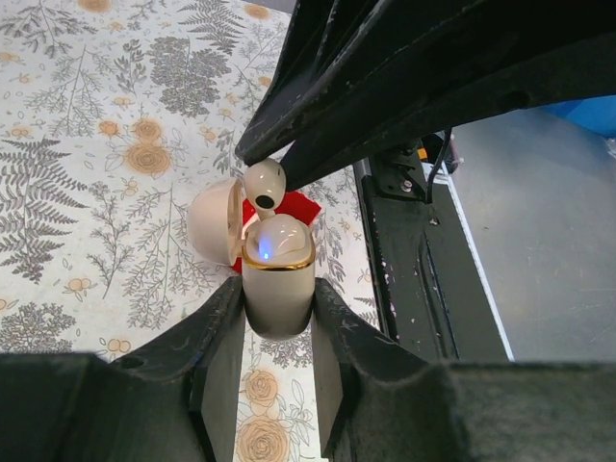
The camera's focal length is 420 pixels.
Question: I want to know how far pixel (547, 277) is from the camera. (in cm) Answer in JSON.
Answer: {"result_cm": 51.1}

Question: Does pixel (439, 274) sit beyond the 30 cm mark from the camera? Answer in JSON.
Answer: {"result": true}

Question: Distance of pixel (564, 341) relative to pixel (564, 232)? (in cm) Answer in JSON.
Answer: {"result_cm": 17.9}

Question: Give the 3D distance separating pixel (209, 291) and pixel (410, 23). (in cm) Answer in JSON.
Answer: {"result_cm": 29.8}

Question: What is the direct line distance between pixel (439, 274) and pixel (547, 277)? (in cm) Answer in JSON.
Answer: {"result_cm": 15.7}

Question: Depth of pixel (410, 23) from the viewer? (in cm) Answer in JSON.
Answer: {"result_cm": 10.1}

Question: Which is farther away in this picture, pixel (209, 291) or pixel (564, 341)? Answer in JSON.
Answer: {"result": "pixel (564, 341)"}

